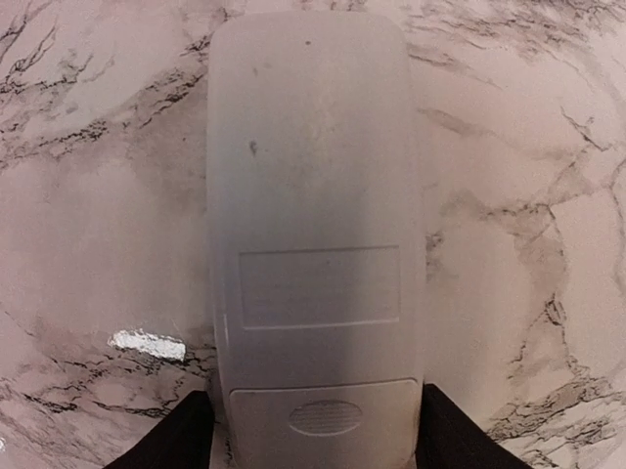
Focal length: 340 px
### what move in the camera's directions, left/right, up/down and forward/back, gets the closed battery lid at <323, 415> to where the remote control at <313, 176> is?
A: 0.1 in to the left, 2.3 in up, 0.0 in back
B: 0.1 in to the left, 2.3 in down, 0.0 in back
A

### The remote control won't move. To reach it, does the blank rectangular label go up or down in the image?
A: up
B: down
A

